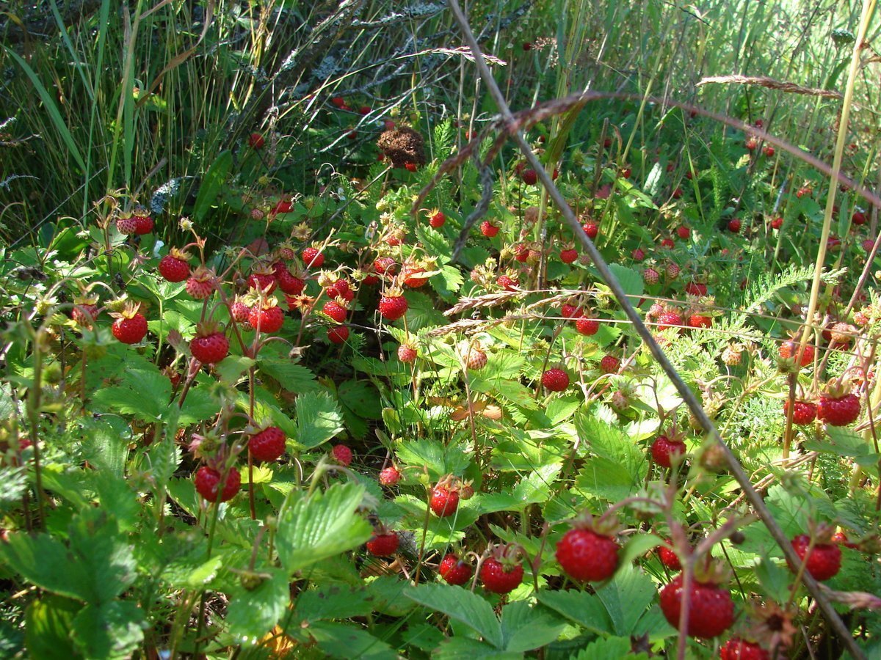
Prompt: From the camera's point of view, is the spot at column 312, row 530 more than 100mm away? Yes or no?
Response: yes

Prompt: Does the green leaf near column 461, row 609 appear closer to the camera than the wild strawberry near column 699, row 607 in this picture? Yes or no?
Response: no

Prompt: If I'm looking through this camera, how far away is the spot at column 214, row 477?
Response: 213mm

Prompt: Work out how far the spot at column 613, row 456 is from the camera's viewpoint.
Response: 272mm

Prompt: Where along the depth axis is the spot at column 421, row 521, counting from the camera?
Response: 269mm

